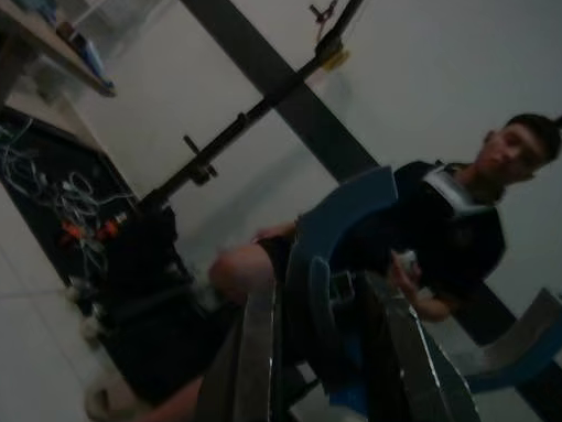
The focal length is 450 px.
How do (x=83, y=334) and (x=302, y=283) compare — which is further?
(x=83, y=334)

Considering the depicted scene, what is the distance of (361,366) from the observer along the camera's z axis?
9.3cm

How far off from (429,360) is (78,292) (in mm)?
1294

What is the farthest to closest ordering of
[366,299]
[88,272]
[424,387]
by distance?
1. [88,272]
2. [366,299]
3. [424,387]

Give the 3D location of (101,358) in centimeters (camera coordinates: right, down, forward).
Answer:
(-48.1, 39.6, 117.9)

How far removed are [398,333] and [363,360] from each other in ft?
0.048

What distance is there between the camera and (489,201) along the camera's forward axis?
1537 millimetres

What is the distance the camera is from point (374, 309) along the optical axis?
92 millimetres

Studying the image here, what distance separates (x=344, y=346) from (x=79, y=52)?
994 millimetres

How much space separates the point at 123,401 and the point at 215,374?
120.7cm

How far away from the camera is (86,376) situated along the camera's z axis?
3.617 ft

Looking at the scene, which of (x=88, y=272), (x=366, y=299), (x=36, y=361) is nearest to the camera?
(x=366, y=299)

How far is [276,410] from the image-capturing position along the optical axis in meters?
0.068

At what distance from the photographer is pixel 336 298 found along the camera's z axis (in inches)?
4.02

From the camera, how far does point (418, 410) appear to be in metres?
0.067

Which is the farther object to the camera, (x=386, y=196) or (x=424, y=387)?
(x=386, y=196)

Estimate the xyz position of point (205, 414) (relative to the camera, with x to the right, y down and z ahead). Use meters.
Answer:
(-0.012, 0.032, 0.069)

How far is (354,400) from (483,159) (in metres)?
1.580

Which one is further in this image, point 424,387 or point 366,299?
point 366,299

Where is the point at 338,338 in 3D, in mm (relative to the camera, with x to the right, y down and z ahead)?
(13, 28, 98)

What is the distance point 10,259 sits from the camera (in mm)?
1134

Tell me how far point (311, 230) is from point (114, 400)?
46.36 inches

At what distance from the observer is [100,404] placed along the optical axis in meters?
1.076
